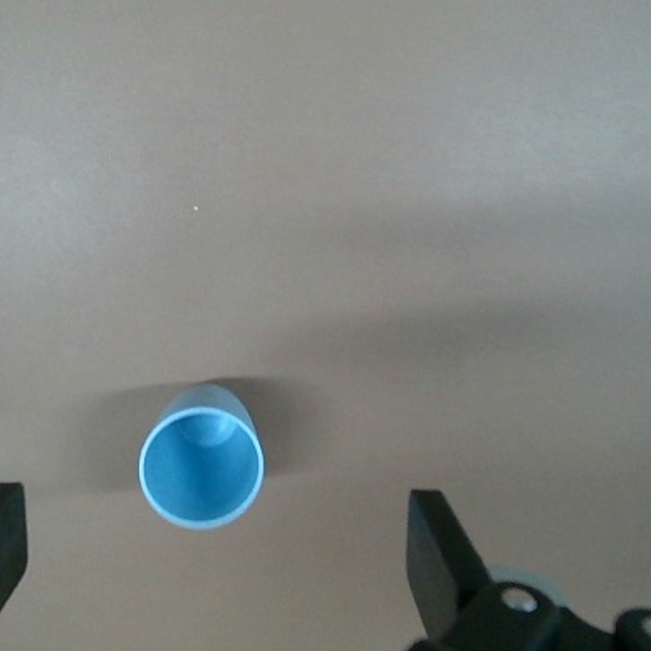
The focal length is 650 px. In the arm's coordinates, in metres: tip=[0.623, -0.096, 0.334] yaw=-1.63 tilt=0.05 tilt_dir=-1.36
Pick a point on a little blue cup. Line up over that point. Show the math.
Little blue cup: pixel (203, 457)
Where the gripper would land: (223, 327)
Gap right in the picture: about -0.018 m
Gap up in the picture: about -0.100 m
Picture right, in the arm's axes = (cos(yaw), sin(yaw)) = (cos(-1.63), sin(-1.63)) = (-0.059, -0.998)
Picture up, in the arm's axes = (-sin(yaw), cos(yaw)) = (0.998, -0.059)
Move = gap right * picture right + gap up * picture up = -0.018 * (-0.059, -0.998) + (-0.100) * (0.998, -0.059) = (-0.099, 0.024) m
New position = tip + move = (0.623, -0.096) + (-0.099, 0.024) = (0.524, -0.072) m
Distance to move = sqrt((-0.099)^2 + 0.024^2) = 0.102 m
Lined up before moving (within 0.02 m)? 0.102 >= 0.02, so no
